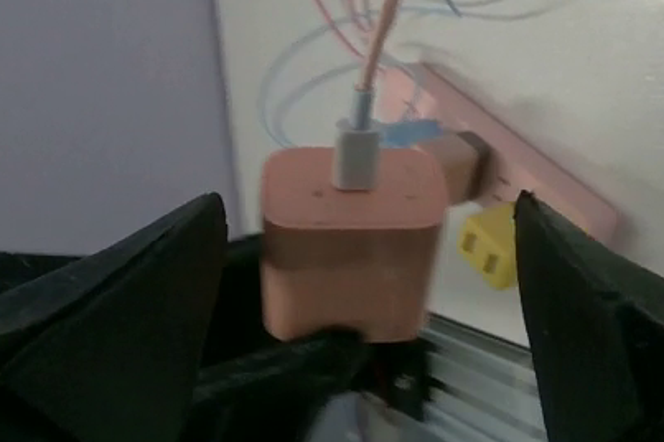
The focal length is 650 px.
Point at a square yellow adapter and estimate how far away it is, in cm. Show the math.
Pixel: (485, 241)
Endpoints: (485, 209), (488, 282)
Span in pixels = √((488 − 485)² + (282 − 209)²) = 73 px
Actual span ≈ 3.9 cm
Depth = focal length × actual span / span in pixels = 650 × 3.9 / 73 = 34.7 cm
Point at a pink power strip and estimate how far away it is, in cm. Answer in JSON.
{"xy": [521, 167], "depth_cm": 37.3}
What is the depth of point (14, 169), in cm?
70.7
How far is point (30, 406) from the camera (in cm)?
7.3
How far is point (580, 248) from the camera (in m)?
0.109
